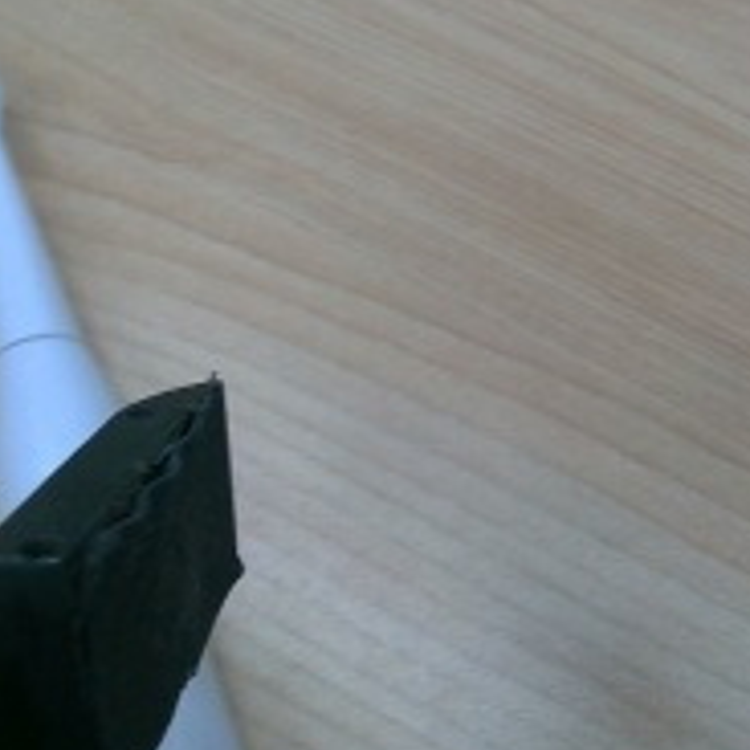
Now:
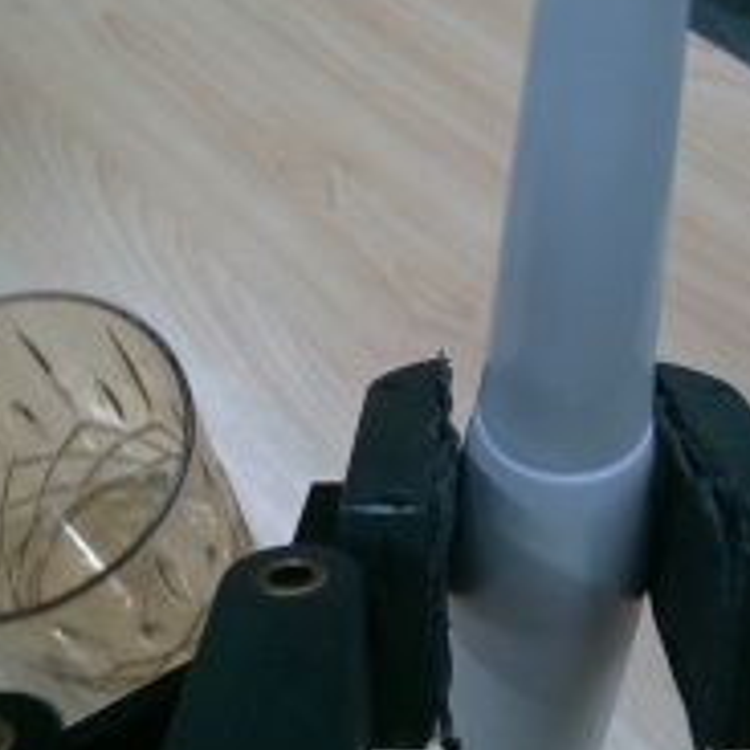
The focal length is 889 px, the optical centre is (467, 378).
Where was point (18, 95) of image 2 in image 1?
out of view
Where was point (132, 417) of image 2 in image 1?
out of view
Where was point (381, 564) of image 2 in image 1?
on the gripper
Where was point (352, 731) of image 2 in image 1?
on the gripper
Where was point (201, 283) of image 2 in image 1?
out of view
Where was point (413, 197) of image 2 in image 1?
out of view
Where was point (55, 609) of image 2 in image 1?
out of view
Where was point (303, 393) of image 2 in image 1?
out of view
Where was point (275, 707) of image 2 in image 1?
on the gripper
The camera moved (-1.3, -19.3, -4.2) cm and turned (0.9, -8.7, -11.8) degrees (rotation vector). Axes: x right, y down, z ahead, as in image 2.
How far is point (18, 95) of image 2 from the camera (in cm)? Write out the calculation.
Match in image 1: out of view, so can't triangulate
Depth ≈ 37.2 cm
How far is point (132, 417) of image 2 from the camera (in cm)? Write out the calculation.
Match in image 1: out of view, so can't triangulate
Depth ≈ 24.9 cm
